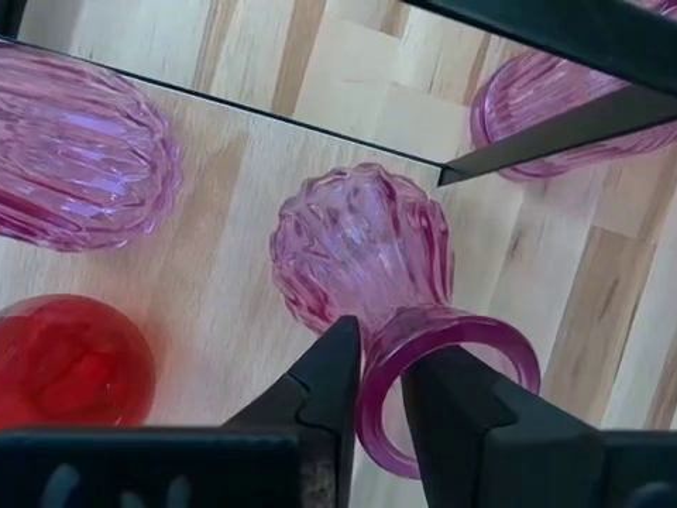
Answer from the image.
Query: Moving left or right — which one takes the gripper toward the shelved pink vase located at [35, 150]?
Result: left
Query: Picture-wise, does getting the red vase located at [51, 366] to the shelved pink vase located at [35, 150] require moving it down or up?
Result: up
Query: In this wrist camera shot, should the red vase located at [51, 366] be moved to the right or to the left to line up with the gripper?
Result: right
